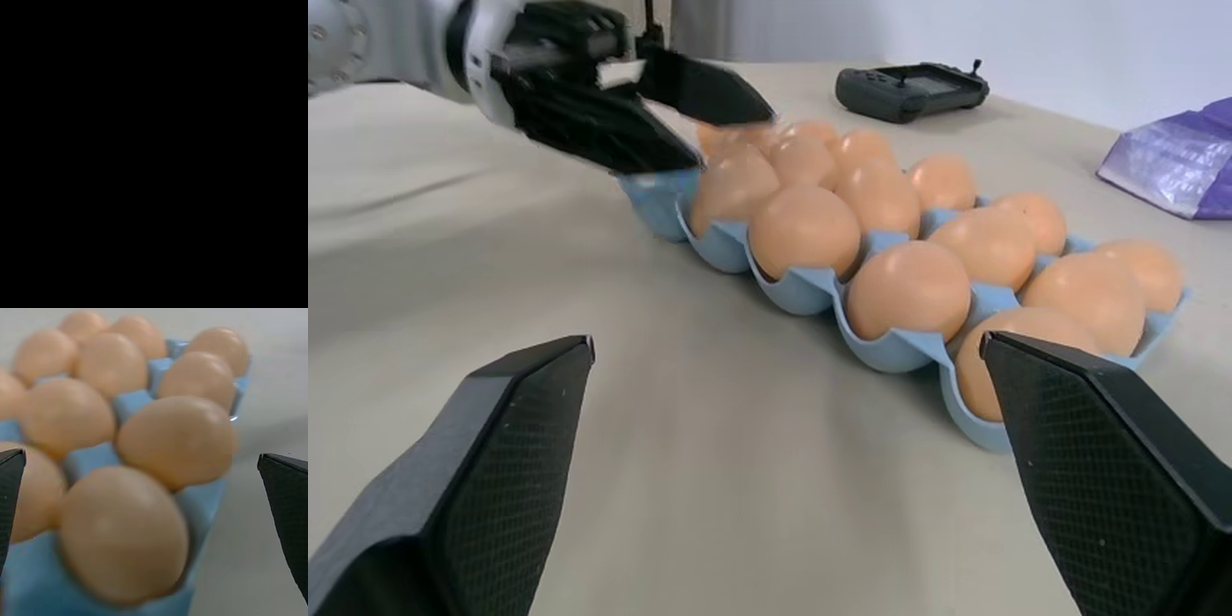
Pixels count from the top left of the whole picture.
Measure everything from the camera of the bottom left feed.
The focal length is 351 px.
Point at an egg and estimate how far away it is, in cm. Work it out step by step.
Location: (123, 533)
Edge pixels: (88, 475), (157, 596)
Apparent size = sqrt((157 - 88)**2 + (596 - 475)**2) = 139 px
Real size ~ 4.6 cm
Depth = focal length * real size / apparent size = 351 * 4.6 / 139 = 11.6 cm
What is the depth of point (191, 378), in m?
0.187
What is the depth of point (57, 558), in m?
0.112
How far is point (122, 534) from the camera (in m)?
0.108
